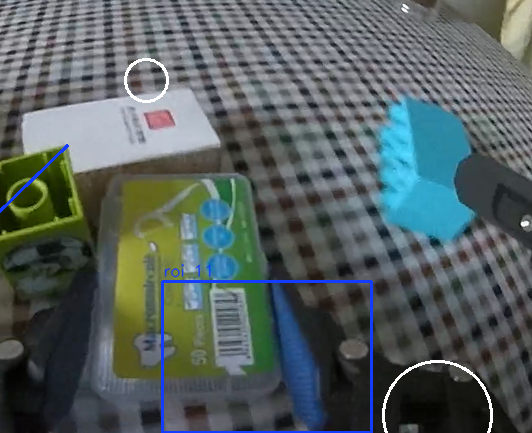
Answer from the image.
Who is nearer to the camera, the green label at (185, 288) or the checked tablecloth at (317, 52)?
The green label
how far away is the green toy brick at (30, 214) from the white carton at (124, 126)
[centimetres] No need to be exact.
6 cm
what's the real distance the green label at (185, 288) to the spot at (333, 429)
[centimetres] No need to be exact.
6 cm
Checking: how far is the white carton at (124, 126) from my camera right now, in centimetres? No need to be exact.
14 cm
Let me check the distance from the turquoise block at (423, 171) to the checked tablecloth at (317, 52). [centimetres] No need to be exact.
14 cm
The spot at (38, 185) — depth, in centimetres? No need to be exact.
10 cm
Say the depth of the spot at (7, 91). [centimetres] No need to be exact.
17 cm
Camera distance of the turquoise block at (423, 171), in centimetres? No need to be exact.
15 cm
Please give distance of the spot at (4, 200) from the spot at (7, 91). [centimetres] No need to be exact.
11 cm
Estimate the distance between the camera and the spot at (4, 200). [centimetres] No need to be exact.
10 cm
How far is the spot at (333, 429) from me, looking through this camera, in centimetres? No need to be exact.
7 cm
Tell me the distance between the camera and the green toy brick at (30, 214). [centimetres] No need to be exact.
9 cm
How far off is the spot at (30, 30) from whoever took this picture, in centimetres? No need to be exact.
21 cm
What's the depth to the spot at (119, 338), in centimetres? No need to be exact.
9 cm
